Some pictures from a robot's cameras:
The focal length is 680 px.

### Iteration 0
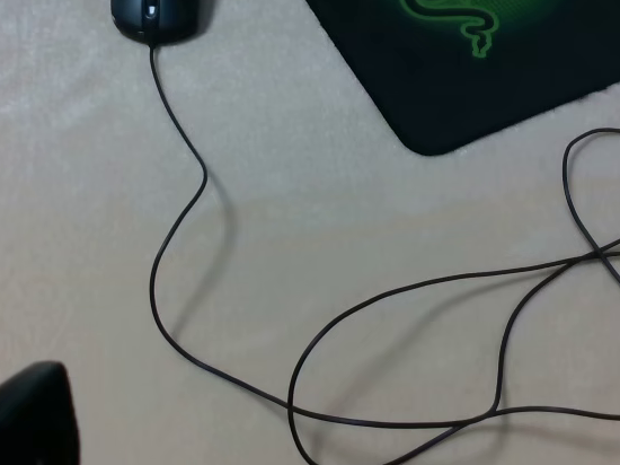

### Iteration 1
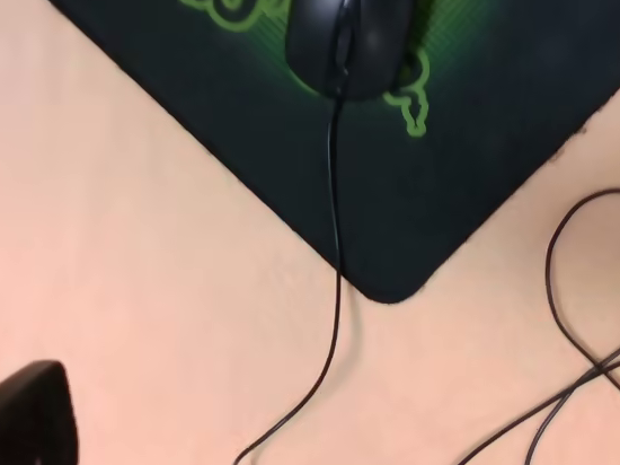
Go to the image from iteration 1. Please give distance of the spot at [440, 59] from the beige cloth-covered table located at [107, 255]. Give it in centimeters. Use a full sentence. The distance of the spot at [440, 59] from the beige cloth-covered table located at [107, 255] is about 20.5 centimeters.
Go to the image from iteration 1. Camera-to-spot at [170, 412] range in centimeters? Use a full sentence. Relative to the camera, the spot at [170, 412] sits at a depth of 38.7 centimeters.
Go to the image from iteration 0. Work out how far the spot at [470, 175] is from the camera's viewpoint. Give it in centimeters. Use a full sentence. Looking through the camera, the spot at [470, 175] is about 40.9 centimeters away.
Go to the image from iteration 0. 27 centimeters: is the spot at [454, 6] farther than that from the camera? yep
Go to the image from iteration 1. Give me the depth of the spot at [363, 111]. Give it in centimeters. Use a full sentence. The camera is separated from the spot at [363, 111] by 35.3 centimeters.
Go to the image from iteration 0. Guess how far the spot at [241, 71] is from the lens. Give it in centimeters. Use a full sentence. From where the picture was taken, the spot at [241, 71] is about 45.2 centimeters away.
